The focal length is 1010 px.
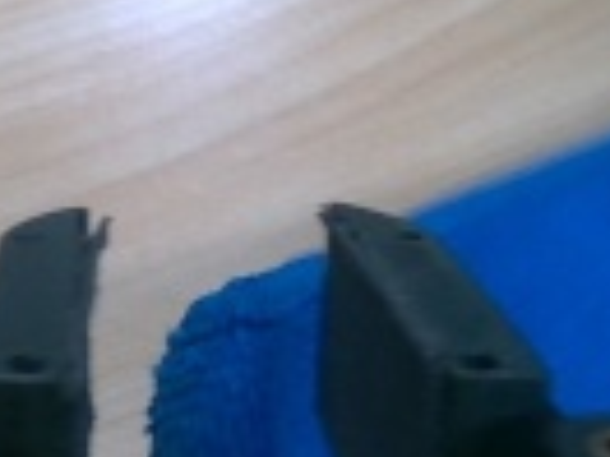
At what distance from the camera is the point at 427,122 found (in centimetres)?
25.8

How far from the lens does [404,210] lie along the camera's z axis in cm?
23.8

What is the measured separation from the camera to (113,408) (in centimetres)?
19.1

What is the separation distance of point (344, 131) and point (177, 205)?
0.159 feet

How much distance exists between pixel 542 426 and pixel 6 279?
0.05 m

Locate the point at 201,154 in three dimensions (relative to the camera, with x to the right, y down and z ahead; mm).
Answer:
(-25, -17, 236)

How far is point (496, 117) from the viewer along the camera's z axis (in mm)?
263

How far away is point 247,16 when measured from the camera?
27.0cm

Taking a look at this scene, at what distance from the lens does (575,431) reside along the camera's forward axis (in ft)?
0.25

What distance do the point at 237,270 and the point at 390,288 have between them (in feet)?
0.43

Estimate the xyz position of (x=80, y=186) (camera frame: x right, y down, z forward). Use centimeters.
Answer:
(-5.1, -0.9, 22.3)

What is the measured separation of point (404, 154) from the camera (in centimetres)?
24.9

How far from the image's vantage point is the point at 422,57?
27.2cm

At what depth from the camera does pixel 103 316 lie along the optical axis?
0.20 metres

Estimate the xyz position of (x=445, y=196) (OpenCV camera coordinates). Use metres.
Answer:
(0.031, -0.007, 0.243)
